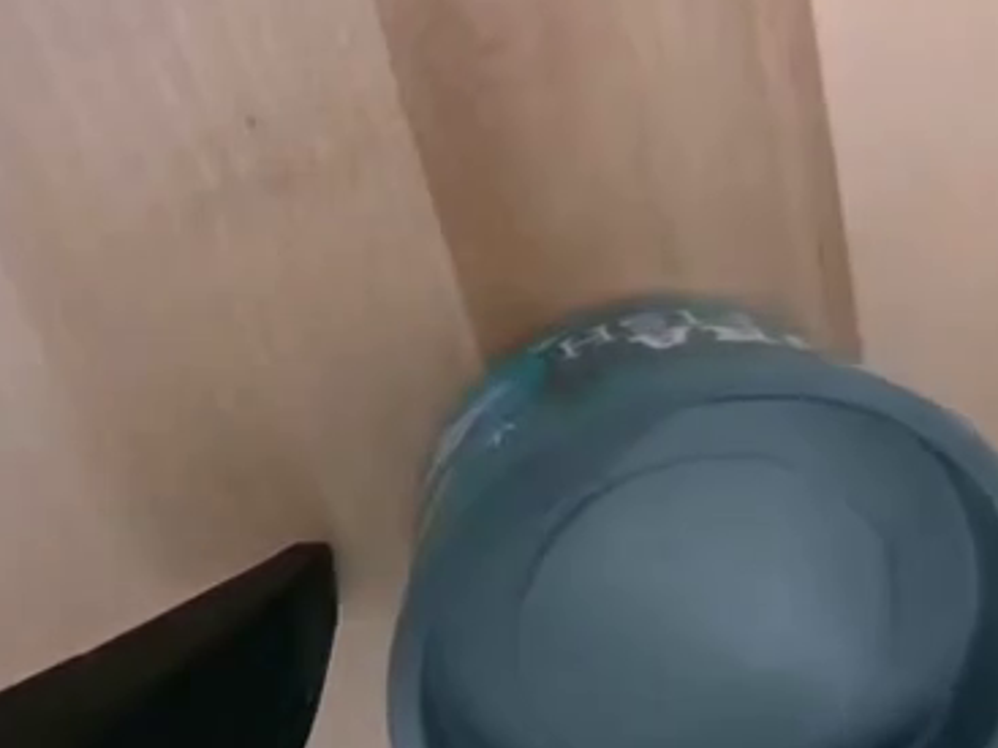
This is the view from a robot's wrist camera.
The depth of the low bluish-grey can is 3.3 inches.
